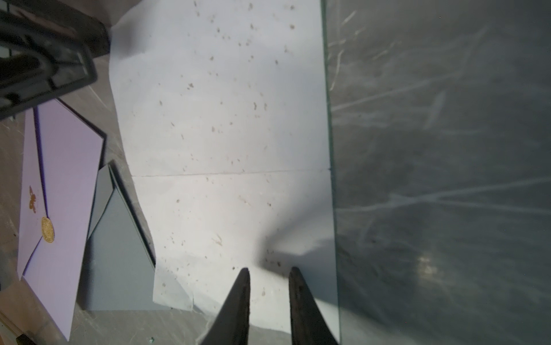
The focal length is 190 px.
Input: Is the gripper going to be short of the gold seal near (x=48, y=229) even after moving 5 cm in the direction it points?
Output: Yes.
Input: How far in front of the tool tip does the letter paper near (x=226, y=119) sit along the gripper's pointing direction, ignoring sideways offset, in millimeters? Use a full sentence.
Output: The gripper's remaining advance to be level with the letter paper near (x=226, y=119) is 32 mm.
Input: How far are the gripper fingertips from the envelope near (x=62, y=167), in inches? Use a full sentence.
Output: From the fingertips, the distance to the envelope near (x=62, y=167) comes to 7.7 in.
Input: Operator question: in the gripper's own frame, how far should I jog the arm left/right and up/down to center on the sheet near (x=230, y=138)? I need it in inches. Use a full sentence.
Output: Aligning the claw with the sheet near (x=230, y=138) in the end effector's frame takes 0.8 in to the left and 2.3 in up.
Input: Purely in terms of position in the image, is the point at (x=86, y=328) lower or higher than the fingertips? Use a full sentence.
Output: In the image, the point at (x=86, y=328) appears lower than the fingertips.
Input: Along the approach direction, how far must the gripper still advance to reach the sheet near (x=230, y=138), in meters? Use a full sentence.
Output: The fingertips would draw level with the sheet near (x=230, y=138) after a forward move of 0.030 m.
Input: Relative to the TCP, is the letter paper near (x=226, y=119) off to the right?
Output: No.
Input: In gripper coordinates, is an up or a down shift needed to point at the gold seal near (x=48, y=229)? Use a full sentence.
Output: In the gripper's frame, the vertical direction toward the gold seal near (x=48, y=229) is down.
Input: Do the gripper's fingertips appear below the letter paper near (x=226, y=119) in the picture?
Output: Yes.
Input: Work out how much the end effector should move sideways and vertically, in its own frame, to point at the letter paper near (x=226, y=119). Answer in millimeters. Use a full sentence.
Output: The in-plane displacement from the gripper axis to the letter paper near (x=226, y=119) amounts to 22 mm to the left and 66 mm up.
